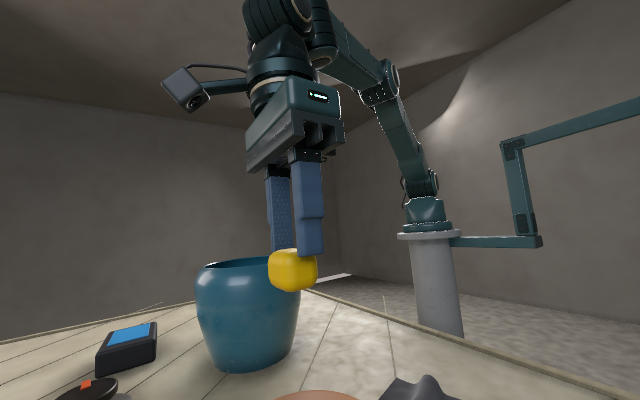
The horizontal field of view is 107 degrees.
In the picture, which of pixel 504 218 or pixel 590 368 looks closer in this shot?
pixel 590 368

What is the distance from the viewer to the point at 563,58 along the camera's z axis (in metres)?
2.221

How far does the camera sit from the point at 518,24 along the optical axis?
2.404 meters

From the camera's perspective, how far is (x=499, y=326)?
204.8 cm

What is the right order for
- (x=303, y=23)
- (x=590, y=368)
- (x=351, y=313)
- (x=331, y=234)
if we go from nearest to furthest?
1. (x=303, y=23)
2. (x=351, y=313)
3. (x=590, y=368)
4. (x=331, y=234)

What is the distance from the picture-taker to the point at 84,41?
2.173m

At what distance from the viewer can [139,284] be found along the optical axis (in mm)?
3174

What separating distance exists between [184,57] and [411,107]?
2.966 meters

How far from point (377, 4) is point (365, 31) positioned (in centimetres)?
28.3

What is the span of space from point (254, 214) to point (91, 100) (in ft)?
8.419

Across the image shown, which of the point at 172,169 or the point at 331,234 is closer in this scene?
the point at 172,169

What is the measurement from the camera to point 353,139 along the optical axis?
4.677 m

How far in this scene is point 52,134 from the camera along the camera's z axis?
2.935 metres

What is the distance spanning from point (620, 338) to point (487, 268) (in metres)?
1.084

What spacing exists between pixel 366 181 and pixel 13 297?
472.2 cm

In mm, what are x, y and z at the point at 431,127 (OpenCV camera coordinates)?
(1535, -998, 3317)

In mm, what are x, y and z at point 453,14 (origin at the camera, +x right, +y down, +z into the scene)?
(1230, -1709, 2220)

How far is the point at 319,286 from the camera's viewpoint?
4.003m

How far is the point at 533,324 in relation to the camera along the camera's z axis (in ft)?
6.666

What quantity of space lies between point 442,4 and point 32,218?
4.796 meters

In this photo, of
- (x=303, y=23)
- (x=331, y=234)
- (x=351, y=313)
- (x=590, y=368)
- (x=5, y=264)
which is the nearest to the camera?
(x=303, y=23)

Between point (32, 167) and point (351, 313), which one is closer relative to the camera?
point (351, 313)

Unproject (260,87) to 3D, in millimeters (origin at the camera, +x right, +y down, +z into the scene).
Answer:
(-51, -95, 205)
